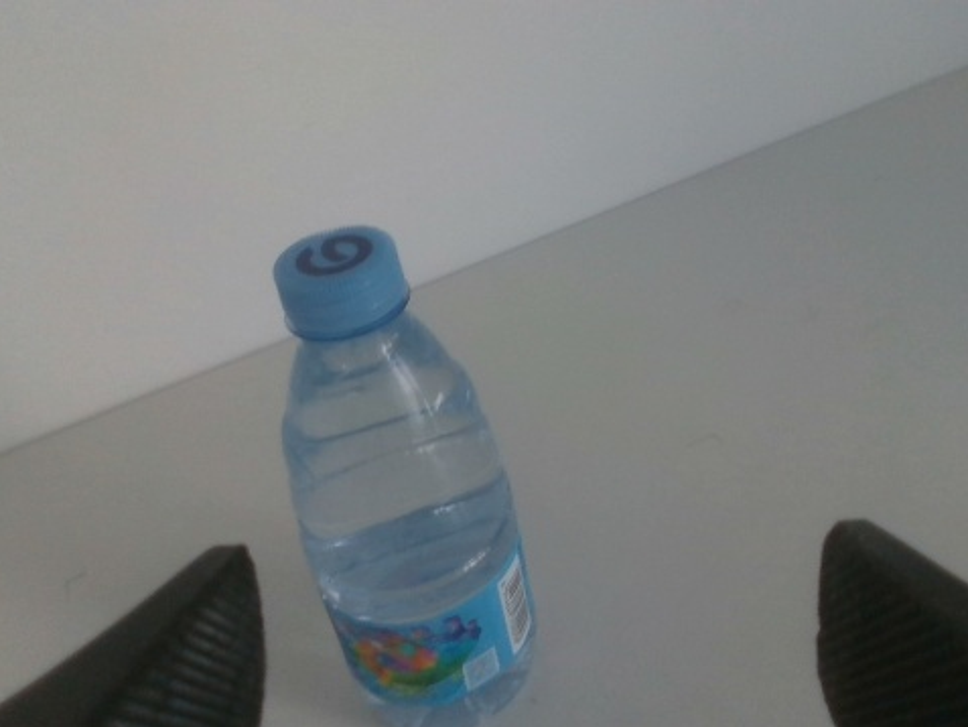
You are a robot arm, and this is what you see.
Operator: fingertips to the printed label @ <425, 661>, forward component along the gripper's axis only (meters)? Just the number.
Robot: 0.129
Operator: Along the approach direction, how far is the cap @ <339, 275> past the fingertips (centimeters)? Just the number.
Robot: 12.2
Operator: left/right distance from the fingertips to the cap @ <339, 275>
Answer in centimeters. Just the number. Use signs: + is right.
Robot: -4.8
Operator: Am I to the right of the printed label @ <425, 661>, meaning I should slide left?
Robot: Yep.
